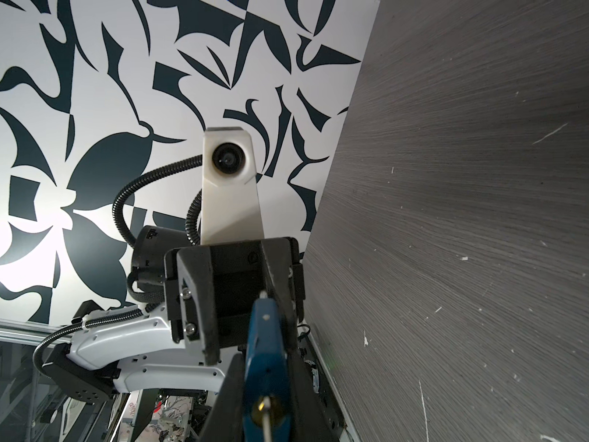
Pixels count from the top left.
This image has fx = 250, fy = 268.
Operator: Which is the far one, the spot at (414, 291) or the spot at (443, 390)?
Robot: spot at (414, 291)
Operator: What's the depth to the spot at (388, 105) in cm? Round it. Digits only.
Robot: 46
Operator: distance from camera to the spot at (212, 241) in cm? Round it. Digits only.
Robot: 18
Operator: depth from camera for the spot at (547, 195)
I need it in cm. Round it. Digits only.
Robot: 22
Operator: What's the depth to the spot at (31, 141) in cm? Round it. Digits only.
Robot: 50
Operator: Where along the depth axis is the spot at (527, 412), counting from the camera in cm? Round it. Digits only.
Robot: 20
